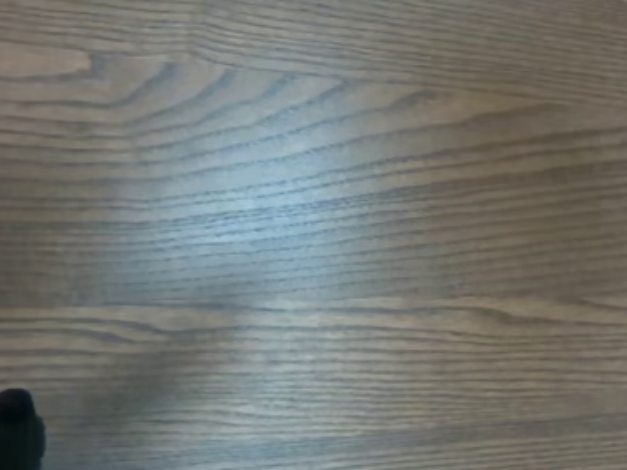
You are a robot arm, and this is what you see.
### Compared with pixel (272, 106), is pixel (613, 366) farther from the camera?
Yes.

### Work out how far pixel (421, 285) is from the camera's viewpoint. No need to be exact.
32 cm.

### From where this photo was taken, how far away is pixel (458, 272)? No need to be exact.
33 cm.

### From the camera's point of view, which is nearer: pixel (29, 0) or pixel (341, 20)?
Pixel (29, 0).

### what depth is pixel (117, 368) at
No need to be exact.
28 cm.

